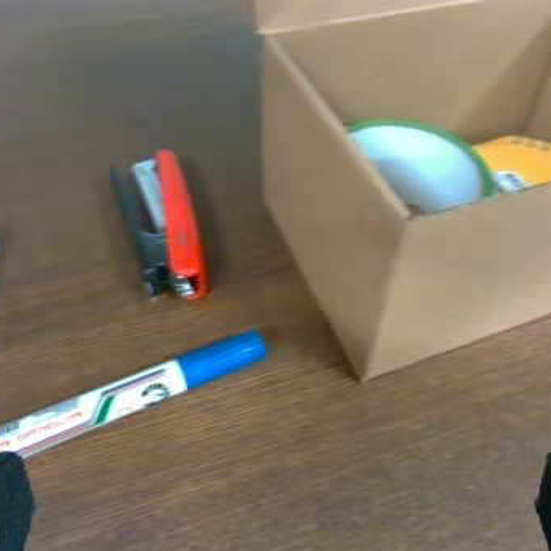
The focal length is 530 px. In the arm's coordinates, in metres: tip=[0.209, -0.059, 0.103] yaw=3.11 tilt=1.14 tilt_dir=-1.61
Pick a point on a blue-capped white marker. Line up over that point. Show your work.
Blue-capped white marker: at (120, 398)
Where the gripper would land: below the image
Offset right in the image: about -0.068 m
Offset up in the image: about 0.068 m
Image right, in the arm's axes = (cos(yaw), sin(yaw)) = (cos(3.11), sin(3.11)) = (-1.000, 0.032)
Image up, in the arm's axes = (-sin(yaw), cos(yaw)) = (-0.032, -1.000)
Move = offset right * image right + offset up * image up = -0.068 * (-1.000, 0.032) + 0.068 * (-0.032, -1.000) = (0.066, -0.070) m
Target = tip + move = (0.209, -0.059) + (0.066, -0.070) = (0.275, -0.129) m
Length of the move = sqrt(0.066^2 + (-0.070)^2) = 0.096 m
Lined up to begin with (within 0.02 m)? 0.096 >= 0.02, so no
